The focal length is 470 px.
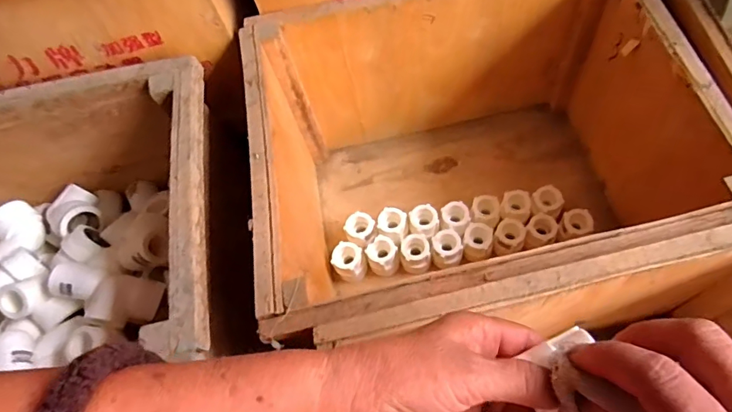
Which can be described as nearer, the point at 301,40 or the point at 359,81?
the point at 301,40

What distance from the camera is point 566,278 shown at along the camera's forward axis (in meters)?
0.338

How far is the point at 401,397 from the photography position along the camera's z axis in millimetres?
209

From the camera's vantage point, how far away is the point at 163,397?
0.210 meters

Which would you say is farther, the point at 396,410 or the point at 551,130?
the point at 551,130

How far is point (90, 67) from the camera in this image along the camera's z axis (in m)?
0.535

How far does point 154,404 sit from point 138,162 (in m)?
0.469

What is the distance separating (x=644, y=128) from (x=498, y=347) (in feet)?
1.281

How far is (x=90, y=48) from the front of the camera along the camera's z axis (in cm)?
51.8

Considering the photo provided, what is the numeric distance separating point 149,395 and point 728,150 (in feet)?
1.502

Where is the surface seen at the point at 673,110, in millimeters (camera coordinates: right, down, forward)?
(315, -98, 445)

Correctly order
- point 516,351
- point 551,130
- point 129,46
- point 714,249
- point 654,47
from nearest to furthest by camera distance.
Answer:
point 516,351 → point 714,249 → point 654,47 → point 129,46 → point 551,130

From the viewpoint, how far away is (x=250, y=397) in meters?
0.211

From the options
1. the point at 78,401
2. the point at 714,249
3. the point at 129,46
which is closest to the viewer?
the point at 78,401

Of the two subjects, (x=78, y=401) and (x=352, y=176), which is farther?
(x=352, y=176)

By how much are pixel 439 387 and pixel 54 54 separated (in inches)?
20.47

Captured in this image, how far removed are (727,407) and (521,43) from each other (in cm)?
53.0

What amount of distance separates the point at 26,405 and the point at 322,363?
11.5cm

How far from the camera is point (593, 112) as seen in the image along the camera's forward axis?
623 millimetres

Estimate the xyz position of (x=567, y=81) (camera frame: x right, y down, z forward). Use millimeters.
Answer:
(297, -182, 655)

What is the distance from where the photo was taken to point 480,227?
1.958ft

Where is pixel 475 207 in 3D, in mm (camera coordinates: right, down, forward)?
(149, 1, 612)

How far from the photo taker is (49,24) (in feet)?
1.600
